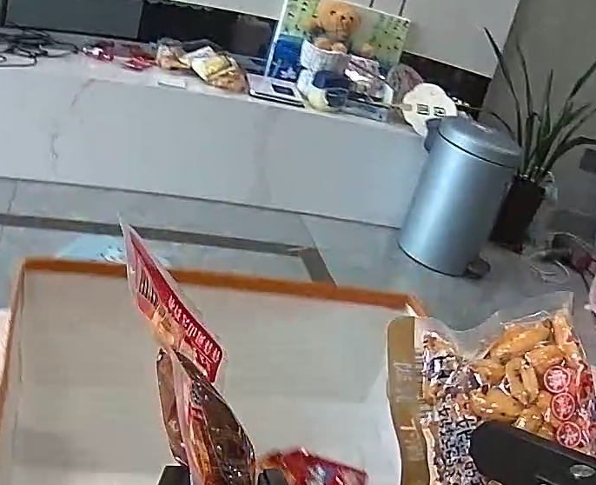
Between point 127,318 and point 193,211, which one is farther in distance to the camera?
point 193,211

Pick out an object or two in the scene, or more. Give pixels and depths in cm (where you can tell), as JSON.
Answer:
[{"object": "open orange box", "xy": [29, 394]}, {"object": "red meat packet", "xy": [208, 437], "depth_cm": 13.4}]

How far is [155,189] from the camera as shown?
5.592ft

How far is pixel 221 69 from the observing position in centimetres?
170.2

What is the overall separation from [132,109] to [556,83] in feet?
4.709

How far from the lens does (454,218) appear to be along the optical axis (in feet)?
5.615

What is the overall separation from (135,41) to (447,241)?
1047mm

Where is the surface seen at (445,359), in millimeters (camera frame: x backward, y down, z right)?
(-221, 40, 52)

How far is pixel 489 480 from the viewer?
0.620ft

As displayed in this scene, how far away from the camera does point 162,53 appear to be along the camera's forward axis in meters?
1.737

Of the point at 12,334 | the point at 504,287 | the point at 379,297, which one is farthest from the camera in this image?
the point at 504,287

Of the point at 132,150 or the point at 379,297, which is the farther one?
the point at 132,150

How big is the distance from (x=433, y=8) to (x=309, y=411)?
167.3 cm

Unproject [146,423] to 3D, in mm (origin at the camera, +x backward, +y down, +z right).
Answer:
(-445, 130, -109)

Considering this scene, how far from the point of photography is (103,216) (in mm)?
1538

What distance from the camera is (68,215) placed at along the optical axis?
1500 millimetres

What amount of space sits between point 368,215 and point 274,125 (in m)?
0.402

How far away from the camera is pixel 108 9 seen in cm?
170.0
